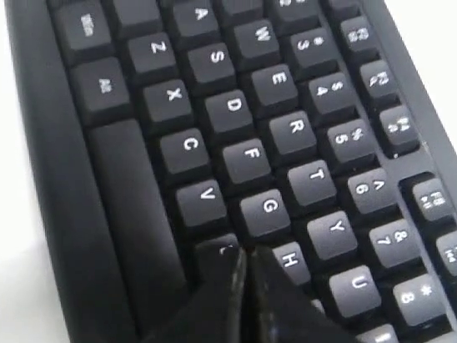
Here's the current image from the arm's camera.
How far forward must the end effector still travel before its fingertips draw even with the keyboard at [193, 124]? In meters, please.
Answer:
about 0.042m
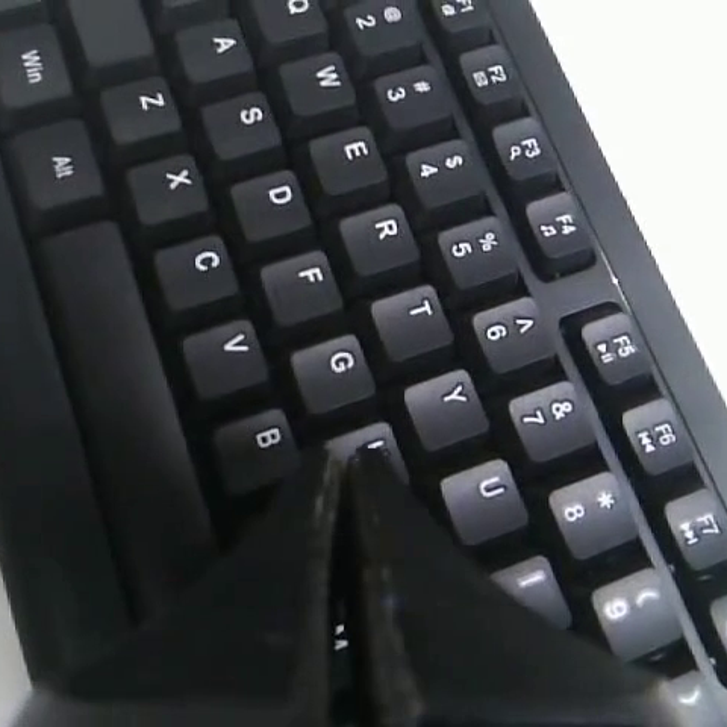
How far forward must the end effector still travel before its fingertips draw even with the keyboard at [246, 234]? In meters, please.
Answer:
about 0.051m
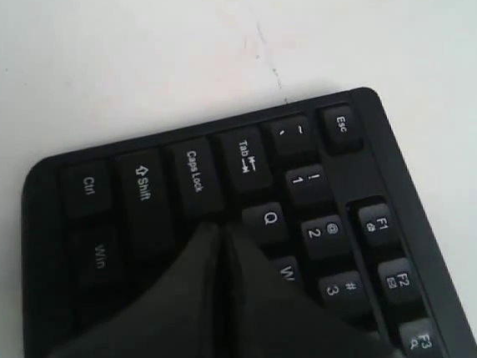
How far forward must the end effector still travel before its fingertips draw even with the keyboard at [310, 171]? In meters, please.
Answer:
about 0.036m
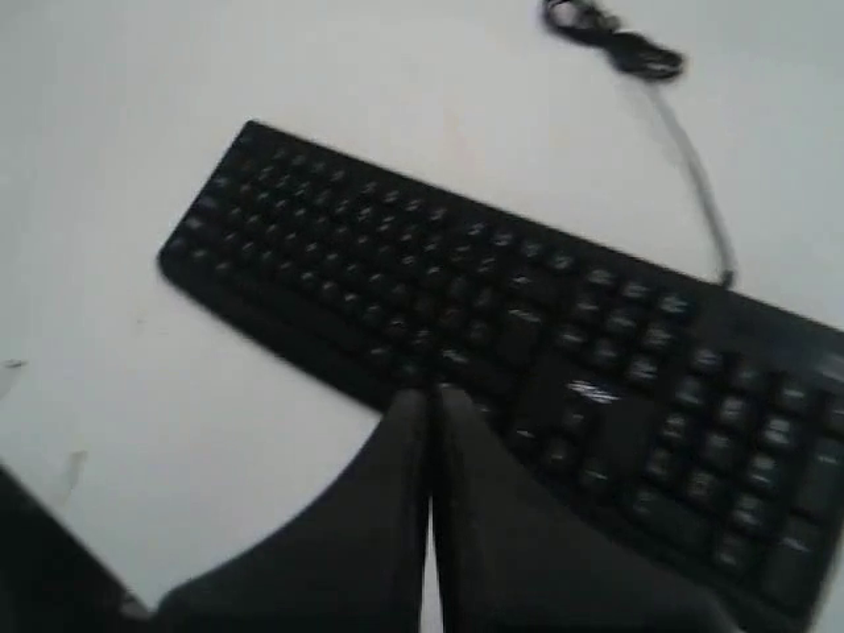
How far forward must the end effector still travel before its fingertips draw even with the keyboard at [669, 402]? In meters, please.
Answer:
about 0.171m
